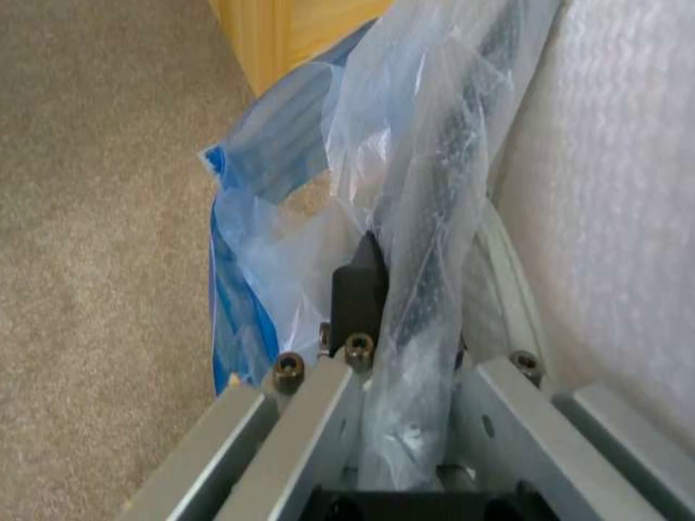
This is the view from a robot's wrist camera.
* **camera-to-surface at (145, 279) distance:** 45.0 centimeters.
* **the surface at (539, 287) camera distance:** 11.6 centimeters.
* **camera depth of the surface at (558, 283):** 10.9 centimeters.
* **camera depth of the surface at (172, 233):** 47.5 centimeters.
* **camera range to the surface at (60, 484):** 36.5 centimeters.
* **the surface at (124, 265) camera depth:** 44.9 centimeters.
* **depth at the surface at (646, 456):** 6.8 centimeters.
